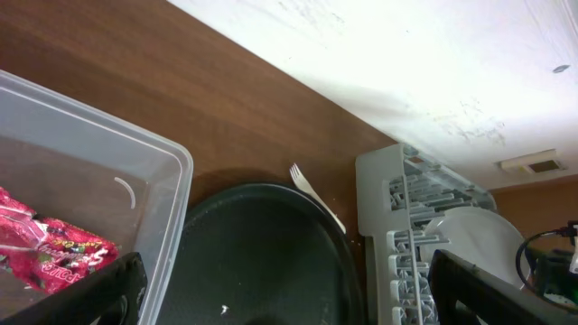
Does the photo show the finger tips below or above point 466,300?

Above

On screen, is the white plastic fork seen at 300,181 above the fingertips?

Yes

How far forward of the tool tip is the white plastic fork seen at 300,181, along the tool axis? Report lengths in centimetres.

About 35.9 centimetres

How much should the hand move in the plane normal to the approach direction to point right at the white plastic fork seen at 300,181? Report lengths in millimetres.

Right by 18 millimetres, down by 172 millimetres

